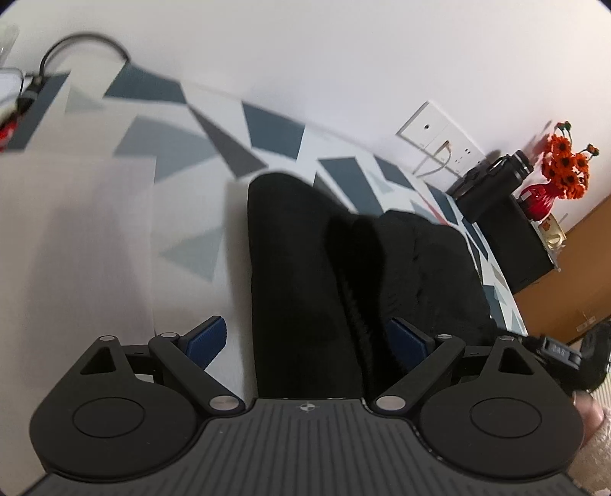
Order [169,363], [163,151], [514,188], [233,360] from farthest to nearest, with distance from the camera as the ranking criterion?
[514,188] → [163,151] → [233,360] → [169,363]

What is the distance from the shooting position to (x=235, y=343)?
0.180m

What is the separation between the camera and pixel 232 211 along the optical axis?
24.4 cm

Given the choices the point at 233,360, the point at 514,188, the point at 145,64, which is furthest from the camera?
the point at 514,188

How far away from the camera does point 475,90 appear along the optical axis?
438mm

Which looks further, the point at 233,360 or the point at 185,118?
the point at 185,118

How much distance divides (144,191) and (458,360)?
0.235m

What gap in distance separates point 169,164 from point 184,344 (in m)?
0.194

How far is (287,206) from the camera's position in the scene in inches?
8.94

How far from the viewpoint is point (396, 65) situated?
378 millimetres

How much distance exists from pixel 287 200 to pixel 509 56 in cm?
57.4

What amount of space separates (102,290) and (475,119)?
0.698 meters

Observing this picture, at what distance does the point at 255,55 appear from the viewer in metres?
0.325

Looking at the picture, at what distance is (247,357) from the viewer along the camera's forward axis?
179mm

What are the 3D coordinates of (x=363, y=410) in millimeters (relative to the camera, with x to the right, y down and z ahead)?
(13, 38, 58)

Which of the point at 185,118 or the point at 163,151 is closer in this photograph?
the point at 163,151

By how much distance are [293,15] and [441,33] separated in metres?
0.247

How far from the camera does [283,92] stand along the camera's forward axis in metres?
0.385

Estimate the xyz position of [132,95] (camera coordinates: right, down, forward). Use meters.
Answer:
(-0.206, -0.183, 0.254)

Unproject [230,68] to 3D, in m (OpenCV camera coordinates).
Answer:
(-0.106, -0.254, 0.330)

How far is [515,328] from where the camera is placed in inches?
20.56

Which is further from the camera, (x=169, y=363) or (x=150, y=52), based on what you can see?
(x=150, y=52)

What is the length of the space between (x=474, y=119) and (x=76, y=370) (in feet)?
2.323
